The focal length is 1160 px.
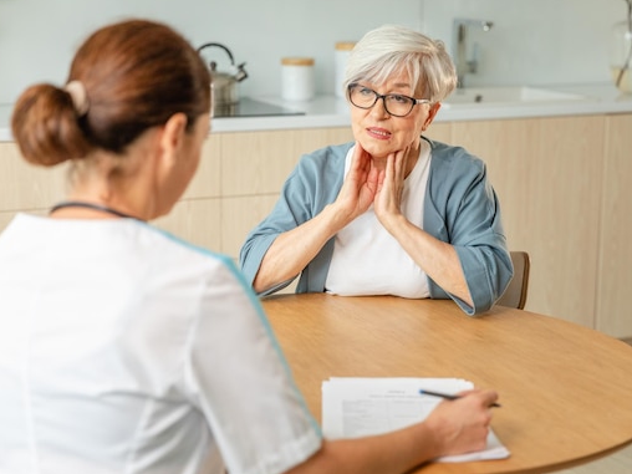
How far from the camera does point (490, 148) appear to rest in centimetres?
388

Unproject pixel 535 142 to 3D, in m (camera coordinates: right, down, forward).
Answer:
(0.75, -0.32, 3.94)

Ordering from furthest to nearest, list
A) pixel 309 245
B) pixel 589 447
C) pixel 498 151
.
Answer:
pixel 498 151 > pixel 309 245 > pixel 589 447

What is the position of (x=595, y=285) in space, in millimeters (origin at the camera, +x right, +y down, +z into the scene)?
(995, 173, 4137)

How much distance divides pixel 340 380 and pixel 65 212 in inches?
23.3

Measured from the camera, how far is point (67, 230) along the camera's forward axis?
1.37 meters

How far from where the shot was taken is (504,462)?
5.12 ft

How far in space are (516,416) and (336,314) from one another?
561mm

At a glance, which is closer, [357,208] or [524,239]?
[357,208]

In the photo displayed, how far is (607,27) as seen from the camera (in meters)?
4.70

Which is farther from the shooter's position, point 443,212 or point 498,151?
point 498,151

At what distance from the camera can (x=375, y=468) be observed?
1474 millimetres

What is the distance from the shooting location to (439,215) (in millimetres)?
2351

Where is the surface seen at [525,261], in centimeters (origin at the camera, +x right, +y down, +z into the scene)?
(45, 5, 247)

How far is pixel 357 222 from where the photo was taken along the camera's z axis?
7.73 ft

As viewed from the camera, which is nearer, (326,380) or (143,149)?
(143,149)

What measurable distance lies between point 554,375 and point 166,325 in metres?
0.84

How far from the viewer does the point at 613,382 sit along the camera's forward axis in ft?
6.19

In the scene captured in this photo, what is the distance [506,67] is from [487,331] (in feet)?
8.45

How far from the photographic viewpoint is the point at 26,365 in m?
1.36

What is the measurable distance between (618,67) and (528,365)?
2693 mm

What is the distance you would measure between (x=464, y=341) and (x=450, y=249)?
0.79 feet

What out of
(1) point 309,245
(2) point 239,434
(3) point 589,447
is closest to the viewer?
(2) point 239,434
